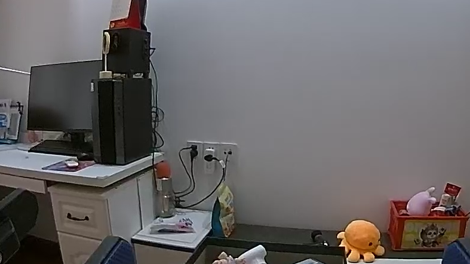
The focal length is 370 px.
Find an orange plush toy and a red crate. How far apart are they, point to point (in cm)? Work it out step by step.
Orange plush toy: at (362, 238), depth ≈ 138.4 cm
Red crate: at (428, 232), depth ≈ 142.8 cm
Difference across the image ≈ 29.7 cm
Depth difference = 142.8 - 138.4 = 4.4 cm
Total distance = sqrt(difference across the image^2 + depth difference^2) = sqrt(29.7^2 + 4.4^2) = 30.0 cm
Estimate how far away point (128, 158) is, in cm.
148.0
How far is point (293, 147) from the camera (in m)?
1.671
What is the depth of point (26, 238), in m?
2.001
